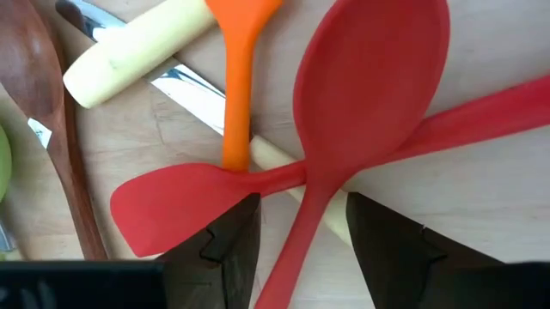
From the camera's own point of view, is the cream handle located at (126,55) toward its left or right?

left

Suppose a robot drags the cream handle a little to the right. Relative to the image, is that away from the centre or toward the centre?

toward the centre

